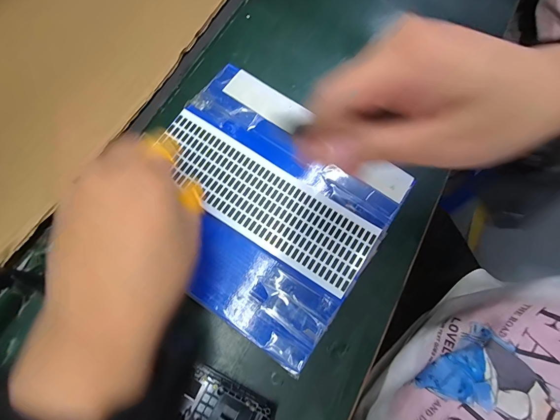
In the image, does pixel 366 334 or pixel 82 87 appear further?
pixel 82 87

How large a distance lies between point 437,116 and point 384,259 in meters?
0.160

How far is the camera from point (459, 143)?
0.124 metres

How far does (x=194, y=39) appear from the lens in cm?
30.5

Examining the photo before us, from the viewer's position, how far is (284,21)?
329 mm

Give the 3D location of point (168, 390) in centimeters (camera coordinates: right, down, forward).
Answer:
(-8.0, 12.9, 22.1)

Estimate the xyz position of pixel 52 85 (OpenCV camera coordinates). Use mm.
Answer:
(-222, -121, 299)

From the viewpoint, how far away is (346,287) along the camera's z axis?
0.244 meters

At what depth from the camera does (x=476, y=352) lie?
211 millimetres

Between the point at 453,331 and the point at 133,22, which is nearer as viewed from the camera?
the point at 453,331

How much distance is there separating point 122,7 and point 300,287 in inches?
13.19

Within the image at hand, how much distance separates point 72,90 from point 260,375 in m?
0.315

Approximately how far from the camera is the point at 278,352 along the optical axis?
9.13 inches

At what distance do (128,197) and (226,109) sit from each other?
0.160 metres

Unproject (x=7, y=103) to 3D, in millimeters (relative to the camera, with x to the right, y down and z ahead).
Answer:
(-249, -97, 281)

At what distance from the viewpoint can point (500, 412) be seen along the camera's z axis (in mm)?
183

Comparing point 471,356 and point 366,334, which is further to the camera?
point 366,334

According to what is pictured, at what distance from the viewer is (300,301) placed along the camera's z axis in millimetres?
242

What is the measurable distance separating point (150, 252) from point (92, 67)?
268 millimetres

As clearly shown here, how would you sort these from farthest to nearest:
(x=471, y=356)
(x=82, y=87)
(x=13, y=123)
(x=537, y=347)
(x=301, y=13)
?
(x=301, y=13), (x=82, y=87), (x=13, y=123), (x=471, y=356), (x=537, y=347)

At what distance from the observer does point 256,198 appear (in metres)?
0.258

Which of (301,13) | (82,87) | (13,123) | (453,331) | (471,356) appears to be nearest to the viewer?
(471,356)

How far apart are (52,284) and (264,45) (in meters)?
0.282
